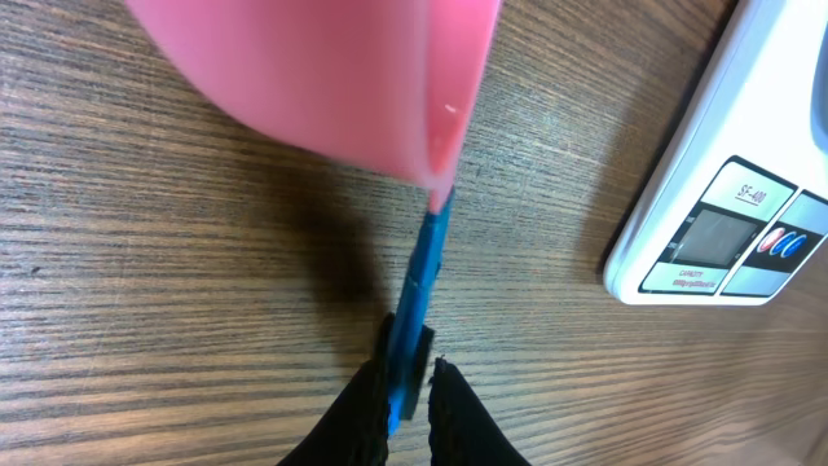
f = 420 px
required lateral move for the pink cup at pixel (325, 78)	Left
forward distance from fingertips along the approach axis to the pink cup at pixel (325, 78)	0.013 metres
